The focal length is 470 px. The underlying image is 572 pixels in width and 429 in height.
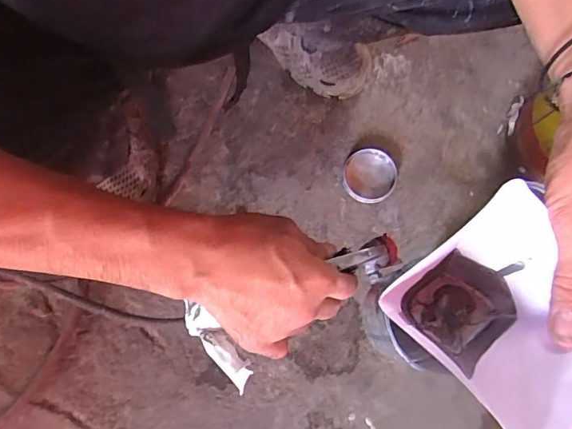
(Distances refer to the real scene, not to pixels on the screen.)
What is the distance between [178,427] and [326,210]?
0.35 meters

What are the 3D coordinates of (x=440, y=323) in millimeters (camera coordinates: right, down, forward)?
(96, 68, 288)

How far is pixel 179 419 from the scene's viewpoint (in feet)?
2.01

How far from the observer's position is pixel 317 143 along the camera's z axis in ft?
2.29

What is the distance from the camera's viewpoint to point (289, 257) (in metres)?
0.33

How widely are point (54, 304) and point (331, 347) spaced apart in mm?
387

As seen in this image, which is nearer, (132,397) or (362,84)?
(132,397)

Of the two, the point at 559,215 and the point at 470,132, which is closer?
the point at 559,215

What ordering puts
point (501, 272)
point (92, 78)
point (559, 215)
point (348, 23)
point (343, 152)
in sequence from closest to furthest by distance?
point (559, 215), point (501, 272), point (92, 78), point (348, 23), point (343, 152)

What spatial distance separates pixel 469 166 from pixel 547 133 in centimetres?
12.1

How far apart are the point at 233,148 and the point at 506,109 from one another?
0.42 m

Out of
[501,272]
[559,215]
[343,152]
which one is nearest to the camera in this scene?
[559,215]

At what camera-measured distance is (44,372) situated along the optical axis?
0.62 metres

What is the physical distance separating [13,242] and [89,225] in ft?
0.13

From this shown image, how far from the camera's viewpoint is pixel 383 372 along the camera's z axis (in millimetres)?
636

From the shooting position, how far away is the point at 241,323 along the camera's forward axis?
0.34 metres

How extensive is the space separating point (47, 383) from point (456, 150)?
2.169 feet

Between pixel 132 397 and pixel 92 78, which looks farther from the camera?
pixel 132 397

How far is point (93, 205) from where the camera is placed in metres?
0.28

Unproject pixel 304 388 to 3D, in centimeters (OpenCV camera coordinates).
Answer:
(2.6, 23.5, 62.7)

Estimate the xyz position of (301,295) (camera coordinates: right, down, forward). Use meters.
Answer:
(0.011, 0.058, 0.333)

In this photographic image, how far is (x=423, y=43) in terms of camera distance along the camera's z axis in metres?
0.74

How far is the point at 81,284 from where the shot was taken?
635mm
